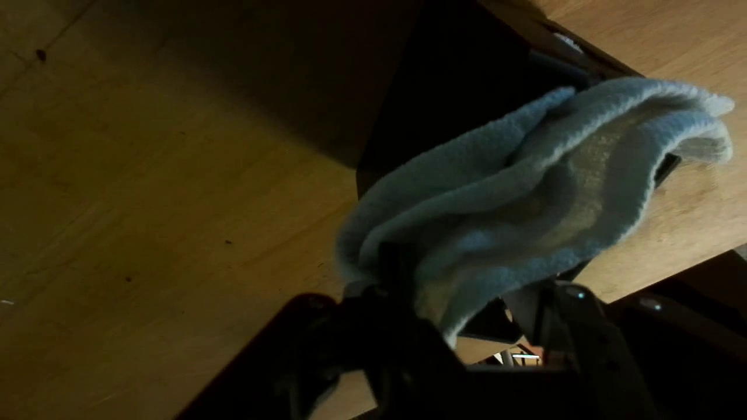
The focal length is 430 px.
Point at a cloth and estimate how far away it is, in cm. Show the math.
Location: (525, 196)
Opposite edges: (493, 121), (580, 262)
Apparent size = √((580 − 493)² + (262 − 121)²) = 166 px
Physical size ≈ 4.7 cm
Distance from the camera = focal length × physical size / apparent size = 430 × 4.7 / 166 = 12.2 cm
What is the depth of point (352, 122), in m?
0.28
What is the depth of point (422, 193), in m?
0.14
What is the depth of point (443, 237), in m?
0.14
